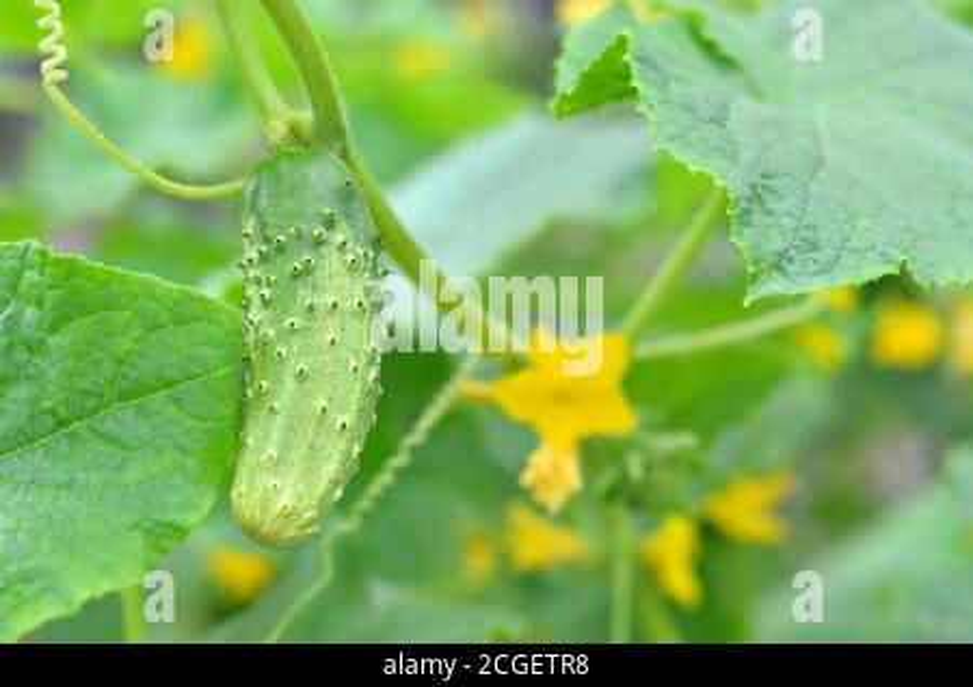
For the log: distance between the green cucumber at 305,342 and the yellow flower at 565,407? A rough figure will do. around 11 centimetres
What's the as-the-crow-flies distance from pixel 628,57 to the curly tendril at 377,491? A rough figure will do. around 15 centimetres
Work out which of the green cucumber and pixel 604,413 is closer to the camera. the green cucumber
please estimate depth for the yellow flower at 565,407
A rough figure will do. around 60 centimetres
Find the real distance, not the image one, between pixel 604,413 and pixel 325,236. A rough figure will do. around 12 centimetres
